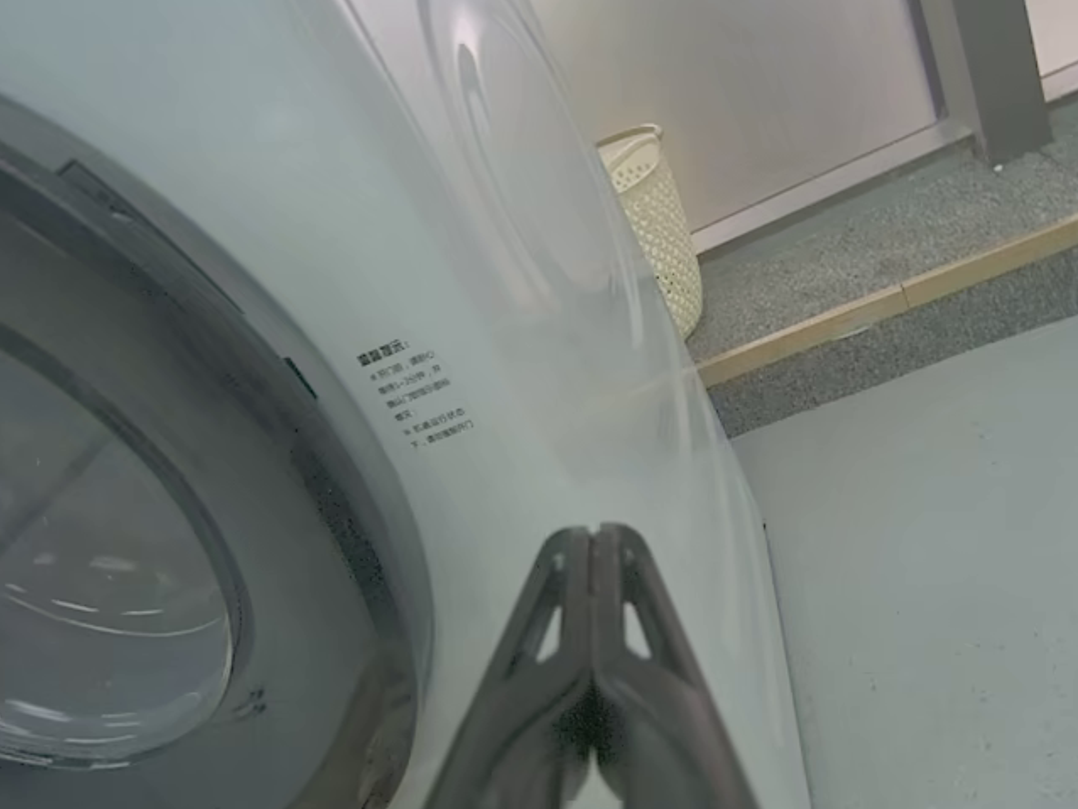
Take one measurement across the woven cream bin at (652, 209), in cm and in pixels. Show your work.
Actual span ≈ 24.3 cm
Edge pixels: (627, 132), (692, 328)
Span in the image = sqrt((692 - 627)^2 + (328 - 132)^2) = 206 px
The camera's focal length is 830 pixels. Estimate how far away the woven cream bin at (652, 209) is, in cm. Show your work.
Depth = focal length * actual span / span in the image = 830 * 24.3 / 206 = 97.9 cm
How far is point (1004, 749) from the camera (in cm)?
57.5
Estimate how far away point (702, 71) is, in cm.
116.7
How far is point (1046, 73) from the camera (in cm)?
108.1
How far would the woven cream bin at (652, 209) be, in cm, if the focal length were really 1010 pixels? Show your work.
Depth = focal length * actual span / span in the image = 1010 * 24.3 / 206 = 119.1 cm
